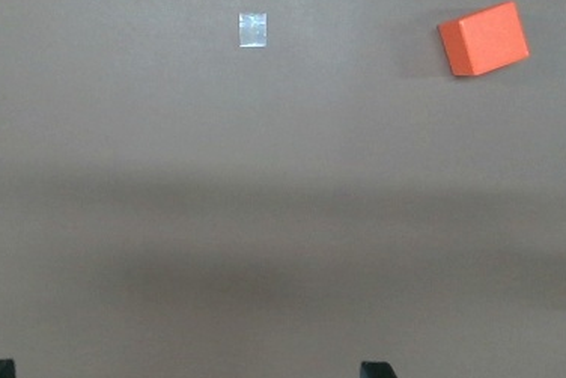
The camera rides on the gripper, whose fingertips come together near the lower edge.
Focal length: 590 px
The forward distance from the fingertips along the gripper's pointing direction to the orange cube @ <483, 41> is 33.0 cm.
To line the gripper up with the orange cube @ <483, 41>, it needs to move 22.4 cm right.
